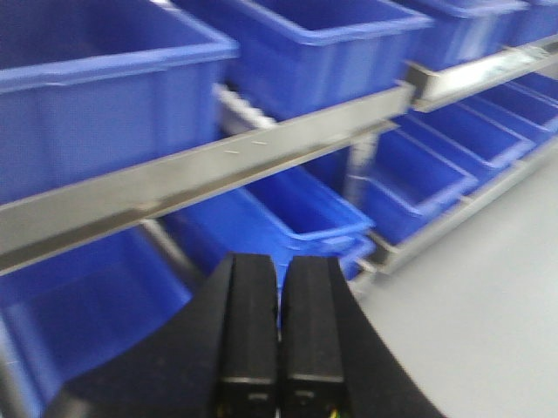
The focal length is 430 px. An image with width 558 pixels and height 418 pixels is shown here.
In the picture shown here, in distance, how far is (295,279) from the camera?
0.109 metres

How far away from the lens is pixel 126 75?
0.508 metres

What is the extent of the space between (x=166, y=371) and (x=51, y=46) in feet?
2.927

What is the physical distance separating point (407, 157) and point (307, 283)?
1.873 meters

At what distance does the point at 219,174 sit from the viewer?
2.308 ft

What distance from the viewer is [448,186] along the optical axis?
69.15 inches

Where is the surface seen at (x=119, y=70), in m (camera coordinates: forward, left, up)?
(0.496, 0.172, 0.137)

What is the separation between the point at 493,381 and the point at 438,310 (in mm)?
302

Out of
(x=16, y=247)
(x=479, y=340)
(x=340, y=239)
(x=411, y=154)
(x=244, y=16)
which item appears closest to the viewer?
(x=16, y=247)

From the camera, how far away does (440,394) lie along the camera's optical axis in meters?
1.313

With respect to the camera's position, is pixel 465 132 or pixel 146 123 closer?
pixel 146 123

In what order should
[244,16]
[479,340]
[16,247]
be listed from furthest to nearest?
[479,340] > [244,16] > [16,247]

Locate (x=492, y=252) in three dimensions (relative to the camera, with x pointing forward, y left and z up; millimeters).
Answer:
(1907, -972, -278)

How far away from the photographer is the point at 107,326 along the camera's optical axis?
3.394 feet

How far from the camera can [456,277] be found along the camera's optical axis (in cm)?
176.9

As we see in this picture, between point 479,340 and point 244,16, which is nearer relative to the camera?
point 244,16

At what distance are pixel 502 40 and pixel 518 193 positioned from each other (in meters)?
1.376

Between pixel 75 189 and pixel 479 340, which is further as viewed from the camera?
pixel 479 340

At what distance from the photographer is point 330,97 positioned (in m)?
0.818

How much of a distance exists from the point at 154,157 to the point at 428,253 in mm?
1569

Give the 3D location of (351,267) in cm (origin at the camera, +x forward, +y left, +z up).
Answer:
(121.5, -23.0, -22.0)

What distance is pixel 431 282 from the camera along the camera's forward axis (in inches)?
68.15

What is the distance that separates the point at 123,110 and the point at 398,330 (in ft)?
4.299
